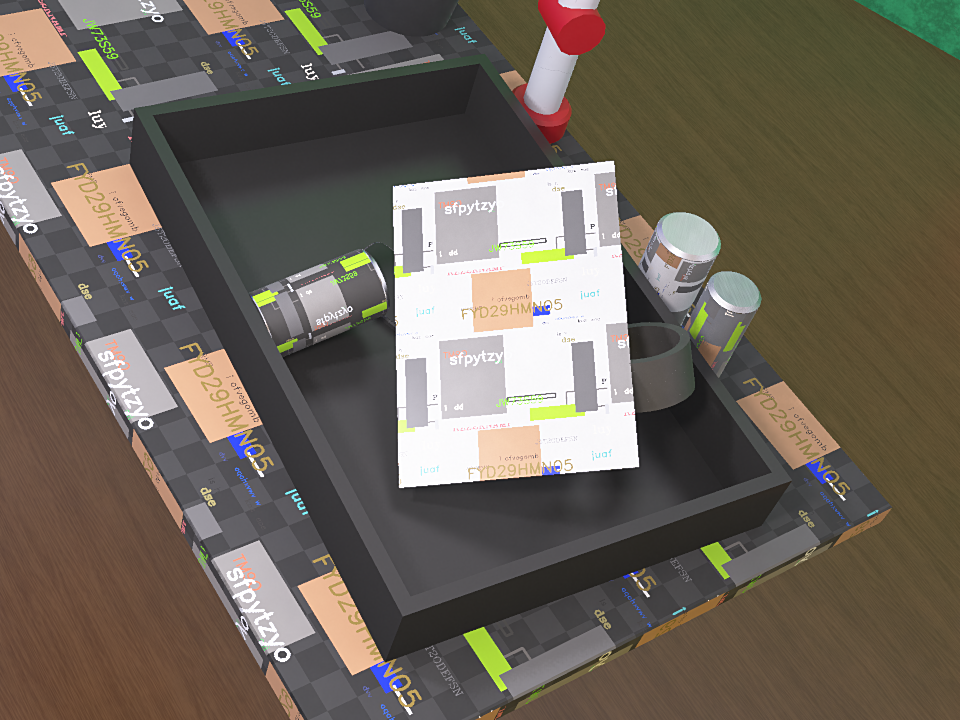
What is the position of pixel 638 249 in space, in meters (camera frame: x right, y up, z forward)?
(0.171, 0.119, 1.611)

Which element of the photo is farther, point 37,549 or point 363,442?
point 37,549

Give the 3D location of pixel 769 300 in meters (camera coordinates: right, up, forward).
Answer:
(0.580, 0.119, 2.994)

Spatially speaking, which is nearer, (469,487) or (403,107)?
(469,487)

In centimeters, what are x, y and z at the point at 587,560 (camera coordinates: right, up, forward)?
(9.1, -16.9, 126.1)

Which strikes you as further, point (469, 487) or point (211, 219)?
point (211, 219)

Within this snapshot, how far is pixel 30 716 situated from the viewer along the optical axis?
2.09m

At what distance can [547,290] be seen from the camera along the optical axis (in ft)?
4.44

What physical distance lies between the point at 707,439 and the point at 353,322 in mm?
354

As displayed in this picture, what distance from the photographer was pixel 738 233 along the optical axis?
10.178ft

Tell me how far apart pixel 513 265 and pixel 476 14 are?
2.12 meters

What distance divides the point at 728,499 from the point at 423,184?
0.41 m

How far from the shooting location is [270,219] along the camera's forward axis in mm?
1505

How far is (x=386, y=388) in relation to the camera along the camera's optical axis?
4.595 feet

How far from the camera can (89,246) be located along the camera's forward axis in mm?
1429

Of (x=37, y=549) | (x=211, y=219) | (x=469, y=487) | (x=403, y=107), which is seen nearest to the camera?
(x=469, y=487)

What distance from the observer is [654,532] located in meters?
1.28

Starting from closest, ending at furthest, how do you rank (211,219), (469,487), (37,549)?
(469,487) → (211,219) → (37,549)

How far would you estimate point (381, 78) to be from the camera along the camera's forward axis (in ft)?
5.16

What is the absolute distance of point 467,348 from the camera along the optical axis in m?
1.35

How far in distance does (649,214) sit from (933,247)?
0.65 metres

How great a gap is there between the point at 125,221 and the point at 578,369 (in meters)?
0.48

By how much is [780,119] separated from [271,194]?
6.886ft
